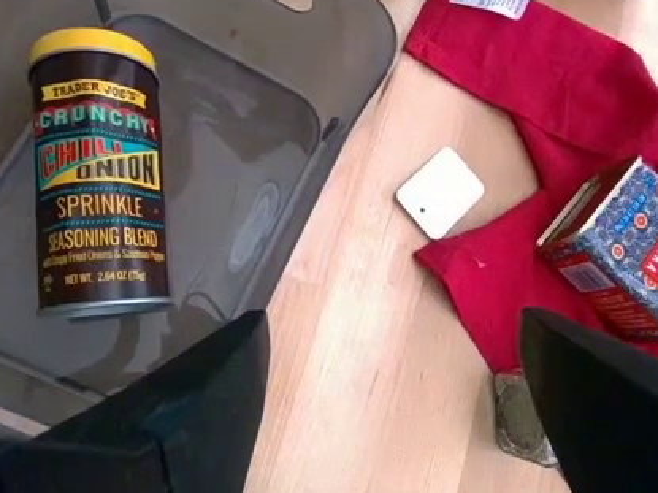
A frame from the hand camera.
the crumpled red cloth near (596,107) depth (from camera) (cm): 30.5
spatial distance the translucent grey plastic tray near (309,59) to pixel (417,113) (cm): 6.9
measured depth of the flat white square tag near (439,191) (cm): 28.9
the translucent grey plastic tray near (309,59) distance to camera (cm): 28.8
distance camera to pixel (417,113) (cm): 29.8
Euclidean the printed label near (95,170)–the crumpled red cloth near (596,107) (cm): 27.9
